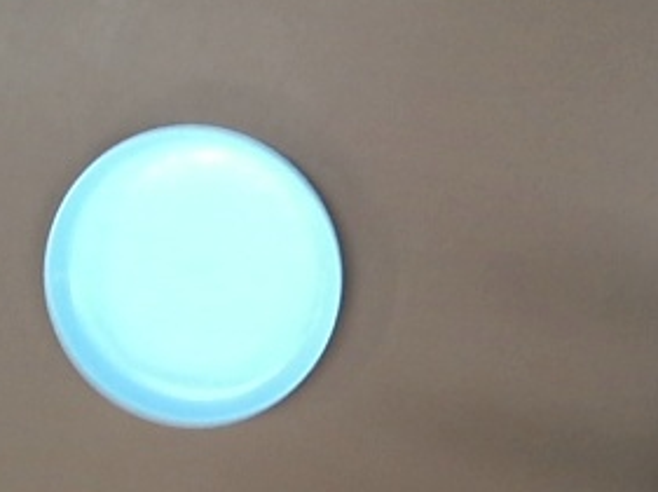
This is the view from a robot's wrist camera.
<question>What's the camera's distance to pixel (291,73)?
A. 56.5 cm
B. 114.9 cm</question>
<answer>A</answer>
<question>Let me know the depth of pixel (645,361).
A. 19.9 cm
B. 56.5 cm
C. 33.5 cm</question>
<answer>B</answer>
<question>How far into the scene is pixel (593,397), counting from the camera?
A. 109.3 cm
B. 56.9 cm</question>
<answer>B</answer>
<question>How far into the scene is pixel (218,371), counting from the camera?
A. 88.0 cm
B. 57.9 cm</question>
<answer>B</answer>
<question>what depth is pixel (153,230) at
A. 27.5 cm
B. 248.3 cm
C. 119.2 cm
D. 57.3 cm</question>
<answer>D</answer>
